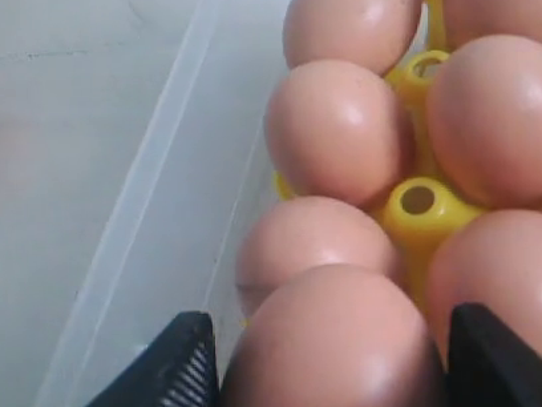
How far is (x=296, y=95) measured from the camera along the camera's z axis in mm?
176

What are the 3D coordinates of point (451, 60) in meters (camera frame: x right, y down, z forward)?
(0.047, -0.037, 0.168)

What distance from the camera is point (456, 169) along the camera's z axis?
0.17 m

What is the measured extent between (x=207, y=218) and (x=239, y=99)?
0.04 meters

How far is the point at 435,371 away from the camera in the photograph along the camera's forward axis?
0.11 m

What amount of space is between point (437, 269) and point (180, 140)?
8.5 centimetres

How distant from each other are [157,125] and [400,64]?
0.08 m

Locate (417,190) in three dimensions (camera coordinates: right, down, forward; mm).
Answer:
(40, -3, 178)

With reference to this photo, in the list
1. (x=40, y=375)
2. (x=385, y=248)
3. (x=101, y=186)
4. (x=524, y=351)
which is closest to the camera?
(x=524, y=351)

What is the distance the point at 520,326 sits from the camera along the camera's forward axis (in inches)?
5.29

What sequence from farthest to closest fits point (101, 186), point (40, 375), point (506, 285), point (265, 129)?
point (101, 186) → point (40, 375) → point (265, 129) → point (506, 285)

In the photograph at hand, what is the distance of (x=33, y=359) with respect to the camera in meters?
0.26

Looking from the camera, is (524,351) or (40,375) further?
(40,375)

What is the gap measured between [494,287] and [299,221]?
47 mm

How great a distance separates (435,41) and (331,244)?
98mm

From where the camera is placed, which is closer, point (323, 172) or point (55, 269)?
point (323, 172)

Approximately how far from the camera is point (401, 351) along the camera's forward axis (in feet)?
0.34

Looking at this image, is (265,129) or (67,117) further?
(67,117)

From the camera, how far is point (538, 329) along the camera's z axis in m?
0.13

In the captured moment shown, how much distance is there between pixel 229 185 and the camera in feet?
0.73

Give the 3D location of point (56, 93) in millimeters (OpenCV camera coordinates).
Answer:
(-105, -54, 330)

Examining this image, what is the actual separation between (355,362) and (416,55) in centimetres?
14.1

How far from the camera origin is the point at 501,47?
6.40 inches
